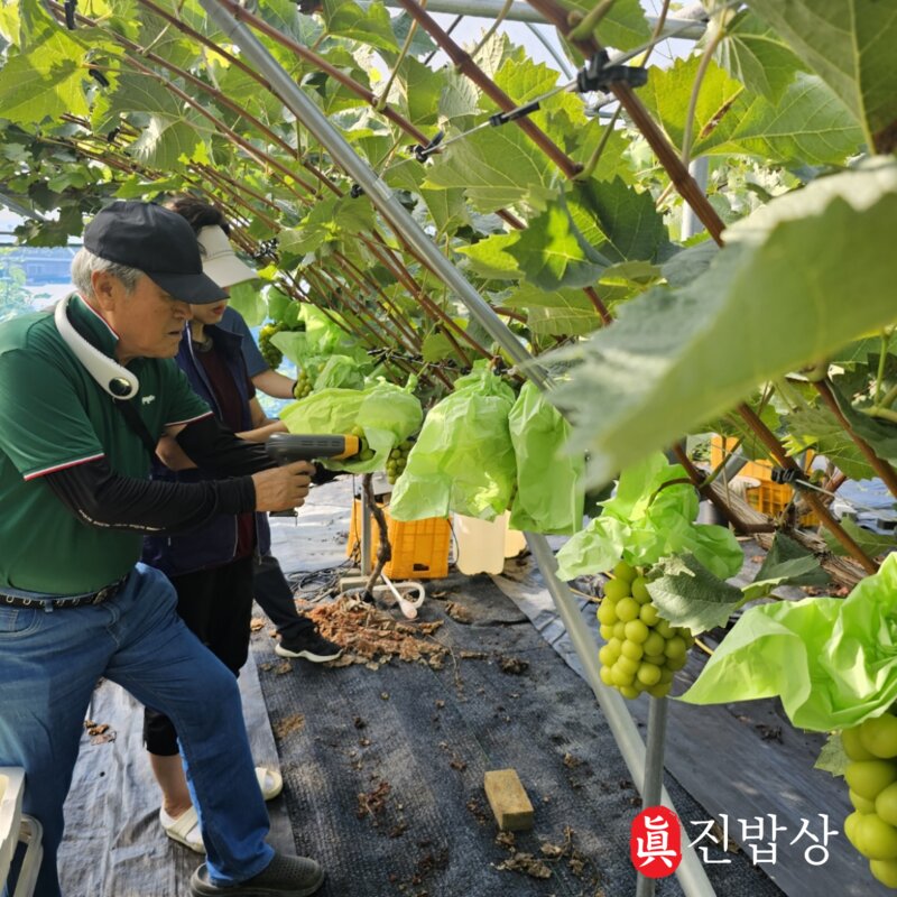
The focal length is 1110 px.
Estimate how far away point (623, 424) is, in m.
0.899
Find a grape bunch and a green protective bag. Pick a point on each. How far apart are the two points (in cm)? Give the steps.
Grape bunch: pixel (638, 638), depth: about 142.3 cm
Green protective bag: pixel (649, 526), depth: about 141.8 cm
Gap in the image plane: about 14.4 cm
Depth gap = 142.3 - 141.8 = 0.5 cm
Distance = sqrt(gap in the image plane^2 + depth gap^2) = sqrt(14.4^2 + 0.5^2) = 14.4 cm
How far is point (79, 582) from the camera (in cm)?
198.0
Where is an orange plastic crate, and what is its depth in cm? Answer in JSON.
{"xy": [407, 545], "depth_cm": 404.6}
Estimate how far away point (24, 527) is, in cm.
193.0
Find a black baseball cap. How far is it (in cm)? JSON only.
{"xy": [153, 248], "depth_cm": 195.0}
